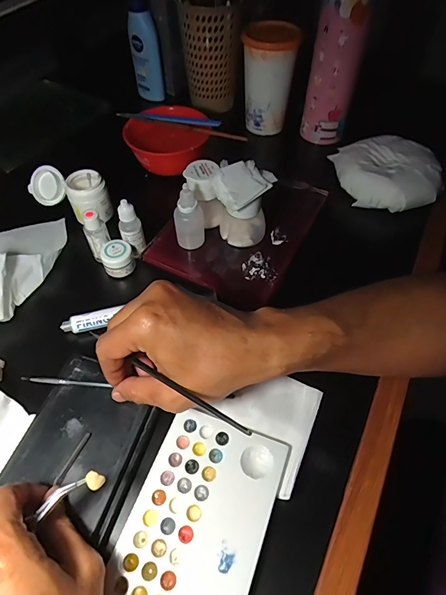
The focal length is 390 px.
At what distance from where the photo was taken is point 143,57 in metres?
0.580

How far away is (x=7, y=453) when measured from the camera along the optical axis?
30.6 cm

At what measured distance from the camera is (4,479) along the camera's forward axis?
0.928ft

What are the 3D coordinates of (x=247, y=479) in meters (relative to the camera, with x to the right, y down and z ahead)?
(0.018, 0.135, 0.289)

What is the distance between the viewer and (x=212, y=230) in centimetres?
44.0

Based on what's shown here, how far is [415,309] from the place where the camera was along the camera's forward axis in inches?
11.72

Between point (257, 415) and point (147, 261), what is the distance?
201mm

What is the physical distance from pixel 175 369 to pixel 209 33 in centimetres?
46.8

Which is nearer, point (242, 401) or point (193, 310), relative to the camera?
point (193, 310)

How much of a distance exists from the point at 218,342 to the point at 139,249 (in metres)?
0.199

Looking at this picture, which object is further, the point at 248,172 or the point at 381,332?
the point at 248,172

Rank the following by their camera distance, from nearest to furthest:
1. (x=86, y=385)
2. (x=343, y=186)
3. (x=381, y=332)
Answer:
1. (x=381, y=332)
2. (x=86, y=385)
3. (x=343, y=186)

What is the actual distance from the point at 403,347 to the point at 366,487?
10.8 centimetres

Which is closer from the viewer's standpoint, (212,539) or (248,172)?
(212,539)

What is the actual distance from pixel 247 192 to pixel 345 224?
0.554ft

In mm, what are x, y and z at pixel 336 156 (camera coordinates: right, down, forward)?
(149, -185, 510)

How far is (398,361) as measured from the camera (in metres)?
0.308

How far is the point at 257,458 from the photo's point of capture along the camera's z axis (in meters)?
0.299

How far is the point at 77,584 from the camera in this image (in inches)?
8.44

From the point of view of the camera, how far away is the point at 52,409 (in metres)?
0.319

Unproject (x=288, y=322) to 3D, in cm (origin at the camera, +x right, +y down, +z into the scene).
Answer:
(4.8, 1.8, 28.2)

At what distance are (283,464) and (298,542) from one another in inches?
2.02

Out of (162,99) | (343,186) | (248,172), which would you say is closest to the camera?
(248,172)
